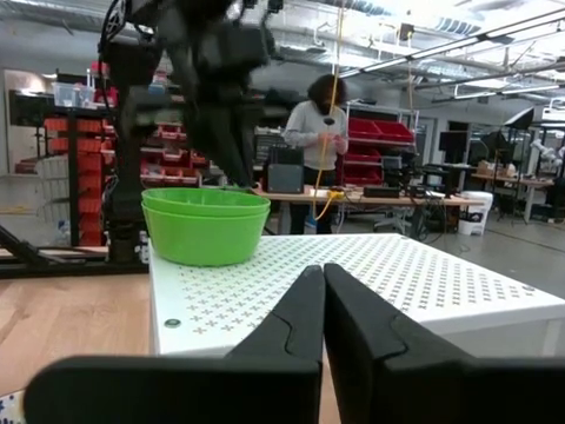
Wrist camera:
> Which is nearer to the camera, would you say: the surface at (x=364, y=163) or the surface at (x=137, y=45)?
The surface at (x=137, y=45).
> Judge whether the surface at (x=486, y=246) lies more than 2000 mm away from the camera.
Yes.
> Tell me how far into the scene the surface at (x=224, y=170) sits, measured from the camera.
380 mm.
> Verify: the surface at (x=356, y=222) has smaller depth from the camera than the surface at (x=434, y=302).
No.
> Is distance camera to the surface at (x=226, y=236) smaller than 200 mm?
No.
